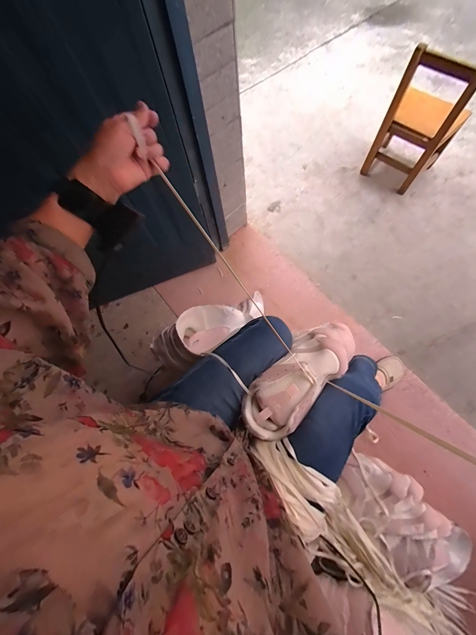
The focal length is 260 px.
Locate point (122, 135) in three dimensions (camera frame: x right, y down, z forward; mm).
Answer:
(-144, -227, 321)

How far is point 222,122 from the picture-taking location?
0.705 m

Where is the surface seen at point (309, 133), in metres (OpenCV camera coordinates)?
(0.409, -1.054, 1.467)

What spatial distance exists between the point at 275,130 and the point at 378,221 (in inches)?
31.64

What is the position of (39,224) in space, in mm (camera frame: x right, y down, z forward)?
(-225, -107, 297)

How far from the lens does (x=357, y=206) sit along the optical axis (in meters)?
1.237

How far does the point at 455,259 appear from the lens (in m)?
1.115

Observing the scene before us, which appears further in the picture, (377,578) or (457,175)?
(457,175)

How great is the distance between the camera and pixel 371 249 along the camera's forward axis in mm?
1145

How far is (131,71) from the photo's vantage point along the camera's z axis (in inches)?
15.22

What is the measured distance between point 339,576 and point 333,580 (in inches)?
0.79

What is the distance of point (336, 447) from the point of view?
18.31 inches

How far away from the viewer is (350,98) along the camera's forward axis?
5.265 ft

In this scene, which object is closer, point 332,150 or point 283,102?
point 332,150

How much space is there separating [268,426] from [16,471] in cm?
39.4

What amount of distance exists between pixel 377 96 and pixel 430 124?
34.65 inches

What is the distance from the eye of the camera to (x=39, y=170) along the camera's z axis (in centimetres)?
28.8

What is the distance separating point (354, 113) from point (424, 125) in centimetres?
67.6

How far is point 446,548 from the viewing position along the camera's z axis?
0.743m

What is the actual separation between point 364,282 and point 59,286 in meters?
1.071

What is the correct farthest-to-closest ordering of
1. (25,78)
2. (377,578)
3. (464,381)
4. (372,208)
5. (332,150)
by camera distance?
(332,150) → (372,208) → (464,381) → (377,578) → (25,78)

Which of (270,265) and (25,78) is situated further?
(270,265)

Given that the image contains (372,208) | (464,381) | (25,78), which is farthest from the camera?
(372,208)
